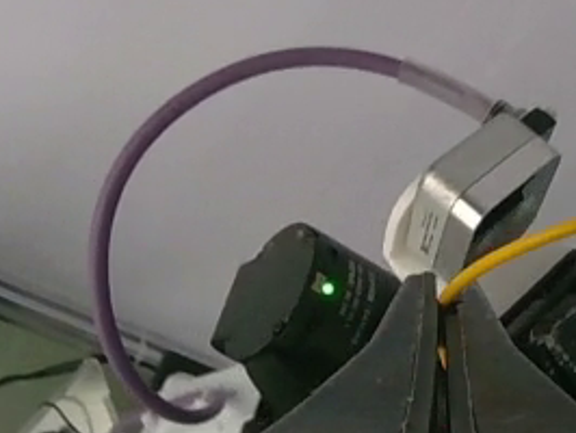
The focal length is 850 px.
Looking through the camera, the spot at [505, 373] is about nine centimetres away.
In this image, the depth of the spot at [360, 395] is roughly nine centimetres.
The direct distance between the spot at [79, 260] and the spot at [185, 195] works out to thirteen centimetres.
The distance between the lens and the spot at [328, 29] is seventy centimetres.
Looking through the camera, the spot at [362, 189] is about seventy-nine centimetres away.
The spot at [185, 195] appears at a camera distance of eighty centimetres.
